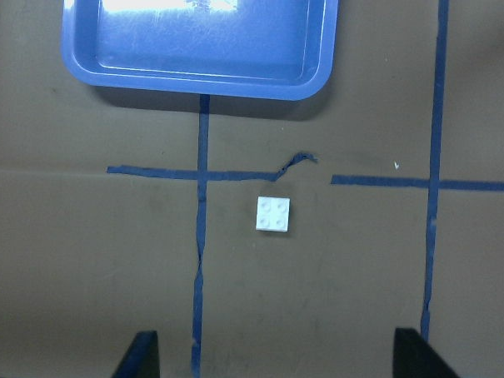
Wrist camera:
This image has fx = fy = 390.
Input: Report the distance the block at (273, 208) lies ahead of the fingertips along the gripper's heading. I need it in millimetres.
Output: 228 mm ahead.
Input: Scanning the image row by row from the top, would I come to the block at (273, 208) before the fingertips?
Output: Yes.
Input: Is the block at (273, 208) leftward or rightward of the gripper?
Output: Right for the block at (273, 208).
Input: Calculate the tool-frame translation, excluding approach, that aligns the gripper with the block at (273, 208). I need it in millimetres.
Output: The gripper should go 16 mm right and 24 mm up.
